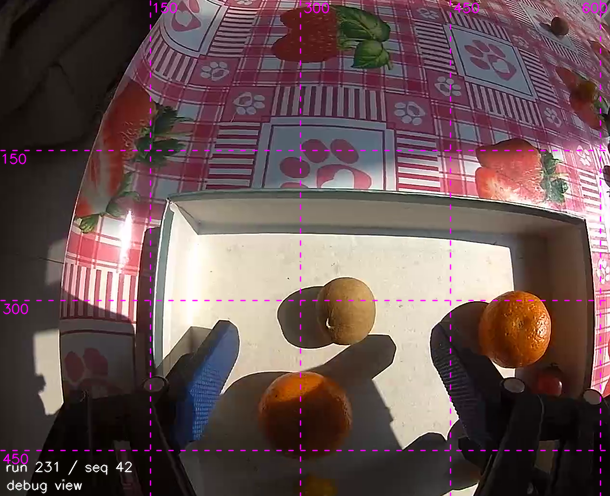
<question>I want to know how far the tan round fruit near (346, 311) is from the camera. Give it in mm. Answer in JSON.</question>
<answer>{"value_mm": 115}</answer>
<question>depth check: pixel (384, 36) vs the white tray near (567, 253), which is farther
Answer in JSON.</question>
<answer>{"value": "pixel (384, 36)"}</answer>
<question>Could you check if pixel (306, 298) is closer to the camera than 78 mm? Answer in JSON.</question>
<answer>{"value": false}</answer>
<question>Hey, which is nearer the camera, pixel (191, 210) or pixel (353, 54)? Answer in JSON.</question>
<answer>{"value": "pixel (191, 210)"}</answer>
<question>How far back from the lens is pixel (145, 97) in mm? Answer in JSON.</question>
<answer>{"value_mm": 143}</answer>
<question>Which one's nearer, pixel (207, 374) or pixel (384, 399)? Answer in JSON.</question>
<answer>{"value": "pixel (207, 374)"}</answer>
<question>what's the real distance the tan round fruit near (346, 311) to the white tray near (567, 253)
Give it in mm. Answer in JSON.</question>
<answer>{"value_mm": 134}</answer>
